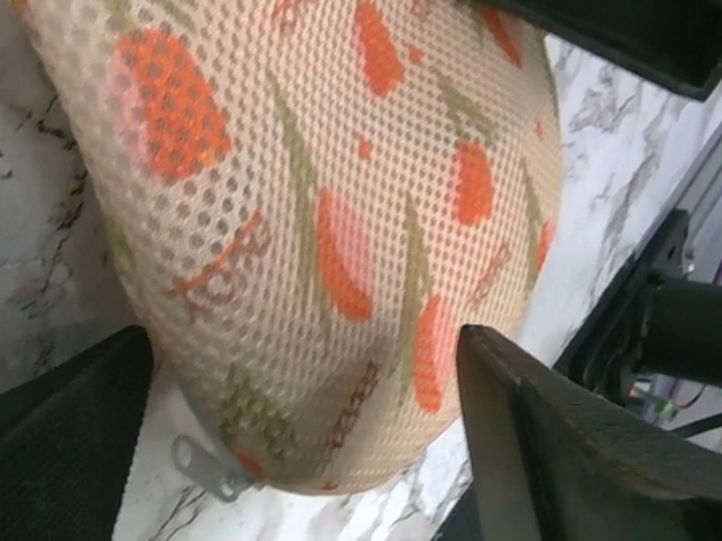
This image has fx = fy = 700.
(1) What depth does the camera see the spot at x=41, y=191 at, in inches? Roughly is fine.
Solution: Approx. 5 in.
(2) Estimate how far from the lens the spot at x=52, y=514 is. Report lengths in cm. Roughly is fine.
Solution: Approx. 9 cm.
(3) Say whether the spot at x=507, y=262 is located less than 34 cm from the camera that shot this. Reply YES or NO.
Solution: YES.
